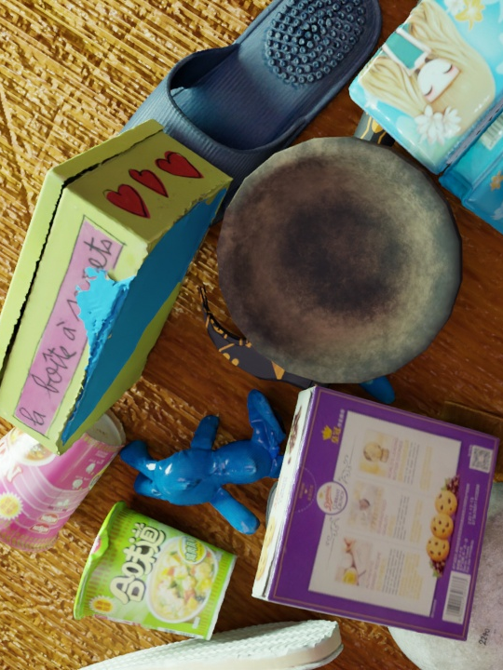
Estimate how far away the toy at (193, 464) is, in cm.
67.7
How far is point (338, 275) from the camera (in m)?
0.55
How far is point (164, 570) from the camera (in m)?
0.65
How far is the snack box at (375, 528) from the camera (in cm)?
58.7
